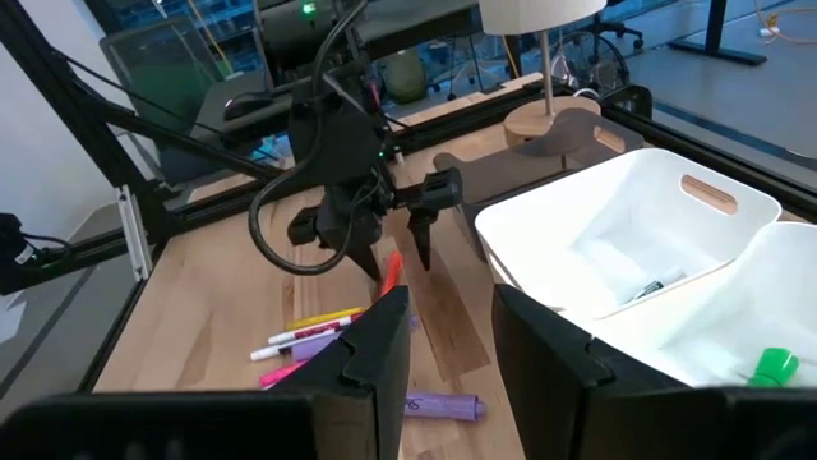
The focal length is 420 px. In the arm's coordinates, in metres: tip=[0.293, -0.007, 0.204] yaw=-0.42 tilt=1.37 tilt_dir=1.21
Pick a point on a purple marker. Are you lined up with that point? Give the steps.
Purple marker: pixel (427, 404)
Spot straight below the gripper: below the image
Error right in the image ~ -0.062 m
Error up in the image ~ 0.111 m
Image right, in the arm's axes = (cos(yaw), sin(yaw)) = (cos(-0.42), sin(-0.42)) = (0.913, -0.408)
Image up, in the arm's axes = (-sin(yaw), cos(yaw)) = (0.408, 0.913)
Move = error right * image right + error up * image up = -0.062 * (0.913, -0.408) + 0.111 * (0.408, 0.913) = (-0.011, 0.127) m
Goal = tip + move = (0.293, -0.007) + (-0.011, 0.127) = (0.282, 0.120) m
Distance to move = sqrt((-0.011)**2 + 0.127**2) = 0.127 m
Lined up (within 0.02 m)? 0.127 >= 0.02, so no
